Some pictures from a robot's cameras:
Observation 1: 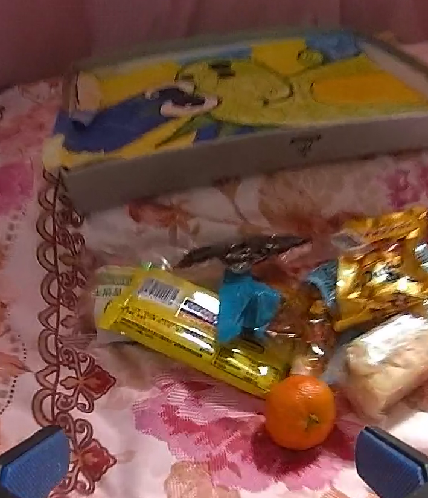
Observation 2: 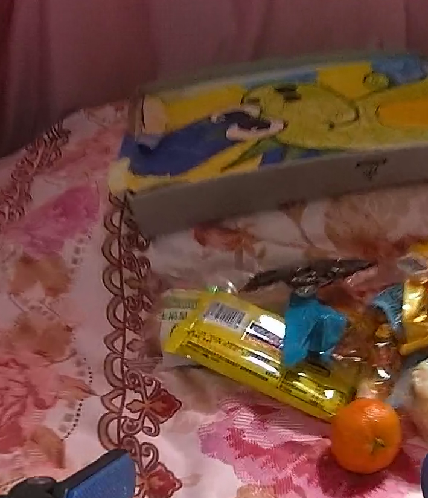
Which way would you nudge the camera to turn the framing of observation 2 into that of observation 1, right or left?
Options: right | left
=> right
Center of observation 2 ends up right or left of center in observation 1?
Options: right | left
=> left
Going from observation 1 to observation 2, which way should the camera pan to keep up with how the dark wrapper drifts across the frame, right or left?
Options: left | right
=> right
